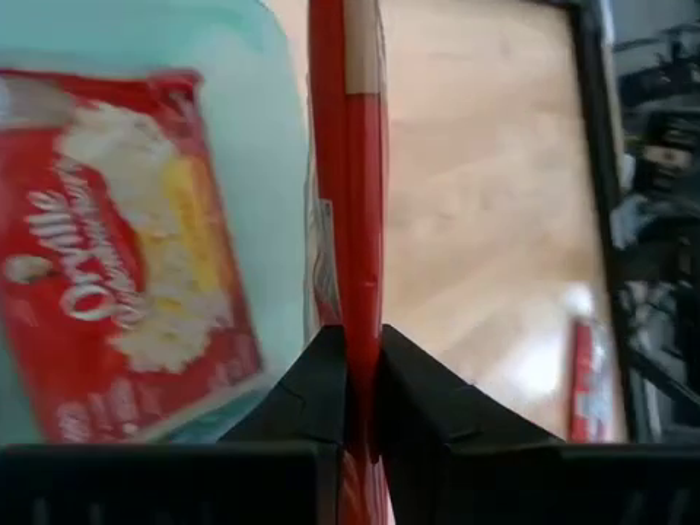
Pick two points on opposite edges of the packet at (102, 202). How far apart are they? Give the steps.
True size ~ 15.3 cm
Edges: (58, 73), (179, 424)
Apparent size = sqrt((179 - 58)**2 + (424 - 73)**2) = 371 px
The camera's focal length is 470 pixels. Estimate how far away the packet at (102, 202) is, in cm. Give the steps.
Depth = focal length * true size / apparent size = 470 * 15.3 / 371 = 19.4 cm
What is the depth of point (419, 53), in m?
0.375
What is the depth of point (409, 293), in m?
0.353
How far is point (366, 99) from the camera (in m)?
0.081
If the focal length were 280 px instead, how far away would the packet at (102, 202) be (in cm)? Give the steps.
Depth = focal length * true size / apparent size = 280 * 15.3 / 371 = 11.5 cm
